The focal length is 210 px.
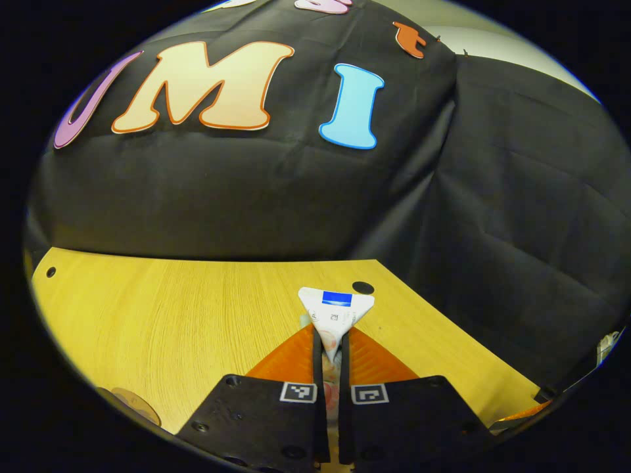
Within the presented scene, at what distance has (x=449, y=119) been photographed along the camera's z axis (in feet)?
1.760

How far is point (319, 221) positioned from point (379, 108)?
15.27 inches

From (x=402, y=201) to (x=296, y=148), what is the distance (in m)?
0.411

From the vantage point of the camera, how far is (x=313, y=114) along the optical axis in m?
0.396

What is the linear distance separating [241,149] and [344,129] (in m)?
0.245

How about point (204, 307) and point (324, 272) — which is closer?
point (204, 307)

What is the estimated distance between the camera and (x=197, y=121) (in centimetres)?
31.1

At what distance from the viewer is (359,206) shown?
59.1 cm

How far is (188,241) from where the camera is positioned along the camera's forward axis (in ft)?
1.421

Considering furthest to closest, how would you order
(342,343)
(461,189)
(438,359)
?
(461,189)
(438,359)
(342,343)

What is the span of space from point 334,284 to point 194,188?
404 millimetres

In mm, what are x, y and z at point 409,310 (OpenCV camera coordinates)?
(229, 208, 452)

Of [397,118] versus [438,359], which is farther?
[397,118]

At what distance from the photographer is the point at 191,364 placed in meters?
0.191

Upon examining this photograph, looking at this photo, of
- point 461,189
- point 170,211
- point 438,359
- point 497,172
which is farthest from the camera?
point 461,189

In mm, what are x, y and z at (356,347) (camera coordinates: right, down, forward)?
(22, 72, 103)

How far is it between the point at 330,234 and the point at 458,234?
44.4 centimetres

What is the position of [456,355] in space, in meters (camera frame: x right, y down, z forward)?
(0.305, 0.303, 0.318)

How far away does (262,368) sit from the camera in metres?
0.082

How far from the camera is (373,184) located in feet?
1.857

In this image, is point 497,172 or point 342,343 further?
point 497,172

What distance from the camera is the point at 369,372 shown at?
78 millimetres

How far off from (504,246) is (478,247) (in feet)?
0.313
